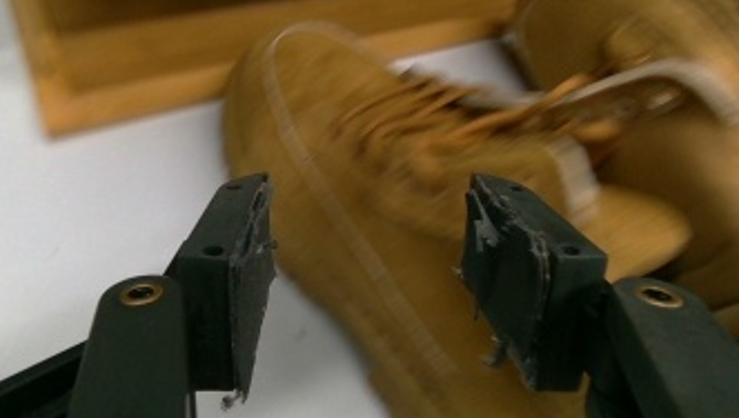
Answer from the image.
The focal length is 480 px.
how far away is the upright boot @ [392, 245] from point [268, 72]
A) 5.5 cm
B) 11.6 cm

B

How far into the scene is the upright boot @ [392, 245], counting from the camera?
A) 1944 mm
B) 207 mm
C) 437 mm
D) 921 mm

B

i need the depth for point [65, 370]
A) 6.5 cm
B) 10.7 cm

A

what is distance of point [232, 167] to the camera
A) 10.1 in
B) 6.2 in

A

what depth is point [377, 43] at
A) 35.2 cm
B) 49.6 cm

A

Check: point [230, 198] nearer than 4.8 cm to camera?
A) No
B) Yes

A

